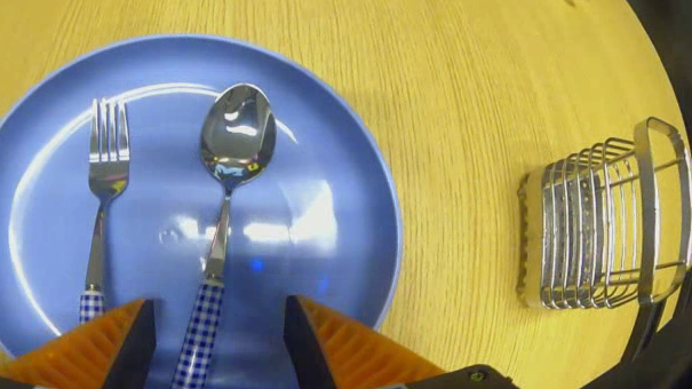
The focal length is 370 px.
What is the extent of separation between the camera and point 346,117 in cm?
17.1

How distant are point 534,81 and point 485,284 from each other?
0.176 metres

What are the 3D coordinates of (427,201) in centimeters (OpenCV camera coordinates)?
(4.5, 0.5, 20.5)

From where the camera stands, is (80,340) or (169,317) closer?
(80,340)

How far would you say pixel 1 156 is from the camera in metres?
0.120

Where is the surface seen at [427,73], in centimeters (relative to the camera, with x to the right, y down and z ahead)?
(5.6, -8.5, 22.8)

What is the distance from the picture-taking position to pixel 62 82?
0.429ft

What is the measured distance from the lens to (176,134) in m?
0.165

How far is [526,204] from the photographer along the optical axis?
0.751 ft

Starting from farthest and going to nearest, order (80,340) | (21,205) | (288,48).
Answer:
1. (288,48)
2. (21,205)
3. (80,340)

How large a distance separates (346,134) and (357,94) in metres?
0.048

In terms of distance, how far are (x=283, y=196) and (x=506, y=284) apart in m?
0.157

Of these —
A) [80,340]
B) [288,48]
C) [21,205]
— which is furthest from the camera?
[288,48]

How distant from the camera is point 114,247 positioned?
147 mm

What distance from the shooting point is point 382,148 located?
20.5 centimetres

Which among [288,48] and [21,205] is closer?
[21,205]

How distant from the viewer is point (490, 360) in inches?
8.54

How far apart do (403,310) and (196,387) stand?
111 millimetres

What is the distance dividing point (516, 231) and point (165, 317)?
21.0 centimetres

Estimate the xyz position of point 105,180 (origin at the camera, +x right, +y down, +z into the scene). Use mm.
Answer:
(-110, -6, 148)

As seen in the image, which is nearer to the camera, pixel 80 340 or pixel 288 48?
pixel 80 340

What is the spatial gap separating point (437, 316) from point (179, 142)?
6.92 inches

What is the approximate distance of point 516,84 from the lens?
25.3 centimetres
